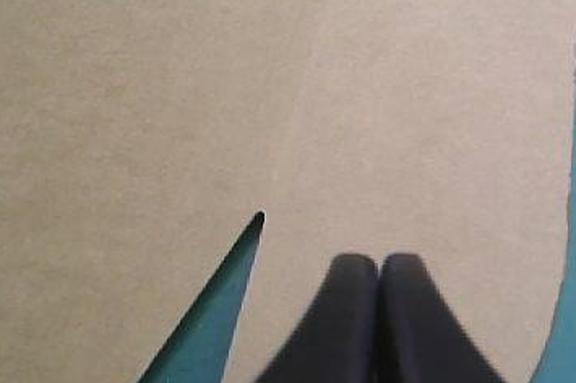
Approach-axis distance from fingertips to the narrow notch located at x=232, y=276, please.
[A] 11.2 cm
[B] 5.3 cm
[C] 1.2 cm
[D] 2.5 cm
A
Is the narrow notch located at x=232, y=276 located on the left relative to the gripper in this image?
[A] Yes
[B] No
A
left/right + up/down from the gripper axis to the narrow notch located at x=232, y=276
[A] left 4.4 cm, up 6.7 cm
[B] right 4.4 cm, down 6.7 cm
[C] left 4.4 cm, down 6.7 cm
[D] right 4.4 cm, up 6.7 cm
C
